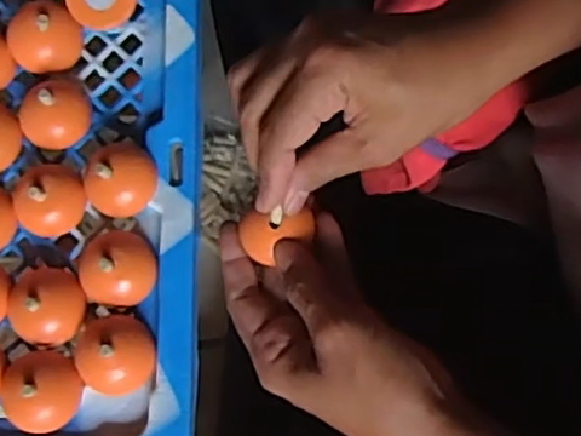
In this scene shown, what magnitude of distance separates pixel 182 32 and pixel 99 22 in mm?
44

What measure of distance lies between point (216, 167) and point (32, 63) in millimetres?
182

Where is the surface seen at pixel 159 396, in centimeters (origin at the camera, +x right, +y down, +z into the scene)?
(-6.4, 8.7, 37.3)

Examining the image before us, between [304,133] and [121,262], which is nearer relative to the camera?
[304,133]

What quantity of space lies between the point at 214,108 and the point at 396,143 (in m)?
0.224

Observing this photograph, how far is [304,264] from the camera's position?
15.04 inches

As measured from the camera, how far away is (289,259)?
0.381 metres

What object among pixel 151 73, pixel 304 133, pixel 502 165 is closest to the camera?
pixel 304 133

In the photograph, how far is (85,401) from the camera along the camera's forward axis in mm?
380

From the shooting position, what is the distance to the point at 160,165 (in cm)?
39.9

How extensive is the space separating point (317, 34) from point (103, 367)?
18.4cm

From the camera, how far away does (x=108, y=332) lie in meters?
0.370

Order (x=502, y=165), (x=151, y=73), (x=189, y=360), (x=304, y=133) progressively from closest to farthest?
1. (x=304, y=133)
2. (x=189, y=360)
3. (x=151, y=73)
4. (x=502, y=165)

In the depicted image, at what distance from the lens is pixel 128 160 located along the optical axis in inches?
15.37

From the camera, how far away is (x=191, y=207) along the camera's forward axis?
0.392 m

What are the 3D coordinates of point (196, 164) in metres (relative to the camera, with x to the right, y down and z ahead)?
(-0.049, -0.028, 0.401)

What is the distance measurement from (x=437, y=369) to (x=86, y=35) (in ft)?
0.836

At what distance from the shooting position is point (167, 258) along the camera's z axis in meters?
0.389

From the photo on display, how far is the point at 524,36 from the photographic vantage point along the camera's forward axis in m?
0.343

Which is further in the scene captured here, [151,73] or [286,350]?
[151,73]

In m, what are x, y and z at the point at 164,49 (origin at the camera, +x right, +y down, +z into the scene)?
(-0.068, -0.091, 0.418)

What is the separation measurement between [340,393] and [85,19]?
0.773 ft

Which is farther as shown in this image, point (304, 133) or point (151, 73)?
point (151, 73)
